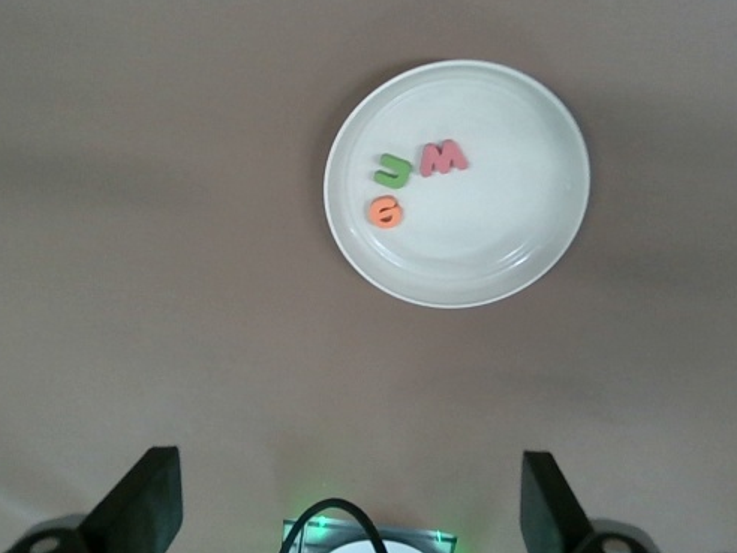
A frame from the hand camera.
At what distance from the camera does the beige plate located at (511, 191) appear? Answer in a sentence. The distance from the camera to the beige plate located at (511, 191) is 447 millimetres.
Report the depth value at the spot at pixel (697, 343). Answer in a sentence. The camera's distance to the spot at pixel (697, 343) comes out to 513 millimetres.
What depth does the camera see the spot at pixel (580, 30) at? Answer in a sentence. Seen from the camera, the spot at pixel (580, 30) lies at a depth of 388 millimetres.
depth from camera for the spot at pixel (471, 456)
Answer in a sentence. The spot at pixel (471, 456) appears at a camera distance of 597 millimetres.
What distance separates the spot at pixel (340, 339) from the camera? Answer in a sentence. The camera sees the spot at pixel (340, 339) at a depth of 531 millimetres.
Any idea how far the beige plate located at (511, 191) is from the spot at pixel (125, 438)? Answer in a sentence. Going straight from the beige plate located at (511, 191) to the spot at pixel (125, 438) covers 458 millimetres.
From this vantage point, how far off is the spot at pixel (125, 438)? Answer in a sentence. The camera is separated from the spot at pixel (125, 438) by 609 millimetres.
How far is the spot at pixel (462, 152) from where the picture was taken? Answer in a sentence. The z-distance from the camera to the spot at pixel (462, 152) is 430 millimetres.
